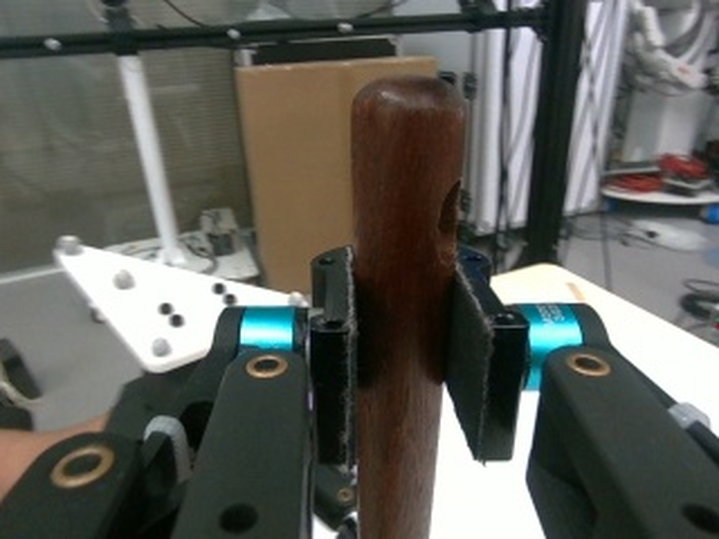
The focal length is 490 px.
As far as I can tell, the point at (x=113, y=115) is 2.24 meters from the camera.
The distance of the point at (x=30, y=113) from the point at (x=198, y=129) is about 0.72 meters.
Measured from the camera, the point at (x=504, y=412) is 0.08 meters away.
Measured from the camera, the point at (x=198, y=129) is 2.37 meters away.
